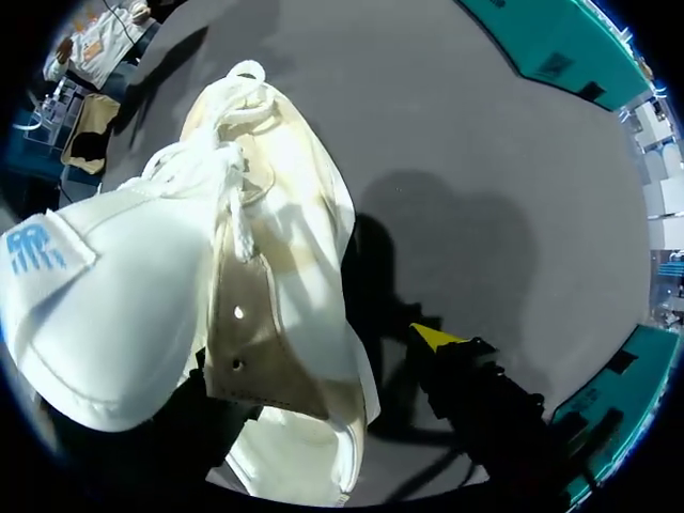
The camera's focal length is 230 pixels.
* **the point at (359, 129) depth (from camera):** 6.1 in.
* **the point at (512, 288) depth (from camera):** 5.6 in.
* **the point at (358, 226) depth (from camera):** 6.1 in.
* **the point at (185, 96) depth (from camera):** 6.9 in.
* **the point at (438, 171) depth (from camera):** 5.9 in.
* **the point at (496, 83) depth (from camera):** 5.7 in.
